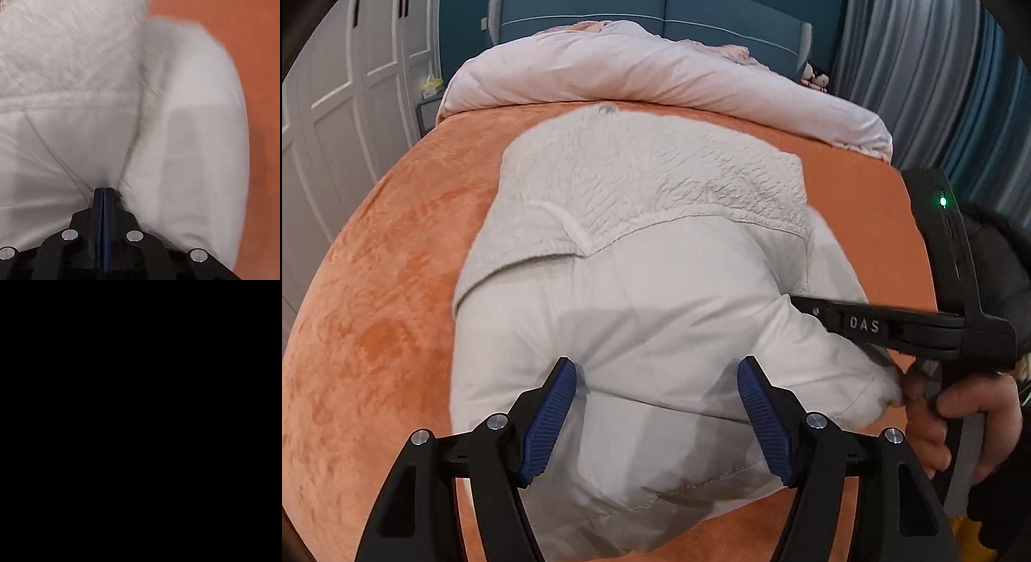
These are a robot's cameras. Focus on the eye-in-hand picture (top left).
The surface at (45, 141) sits 0.106m from the camera.
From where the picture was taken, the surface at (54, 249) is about 0.060m away.
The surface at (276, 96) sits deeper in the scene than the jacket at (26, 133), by 0.041m.
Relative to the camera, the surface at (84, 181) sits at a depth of 0.109m.
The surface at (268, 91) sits 0.150m from the camera.
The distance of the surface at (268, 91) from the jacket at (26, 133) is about 0.188m.
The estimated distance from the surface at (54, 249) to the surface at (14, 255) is 0.016m.
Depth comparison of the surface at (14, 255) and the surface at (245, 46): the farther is the surface at (245, 46).
